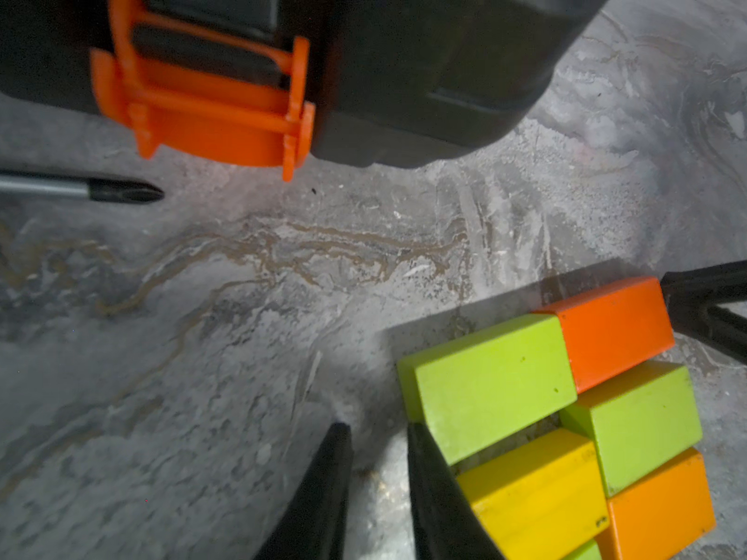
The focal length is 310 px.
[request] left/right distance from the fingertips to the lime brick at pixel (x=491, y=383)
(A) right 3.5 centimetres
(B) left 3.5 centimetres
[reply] (A)
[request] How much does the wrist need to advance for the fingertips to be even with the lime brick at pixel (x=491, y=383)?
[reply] 1.0 centimetres
